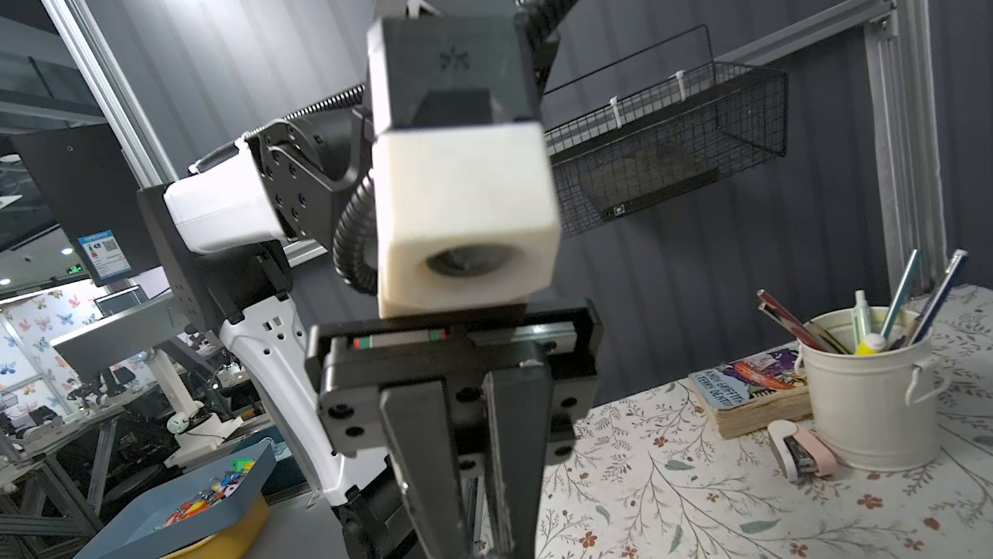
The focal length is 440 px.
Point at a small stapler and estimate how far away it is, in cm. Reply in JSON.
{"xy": [801, 454], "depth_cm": 42.3}
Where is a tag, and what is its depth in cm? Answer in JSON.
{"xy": [101, 246], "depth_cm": 72.4}
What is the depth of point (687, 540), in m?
0.41
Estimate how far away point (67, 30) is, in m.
0.60
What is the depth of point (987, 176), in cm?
54.4
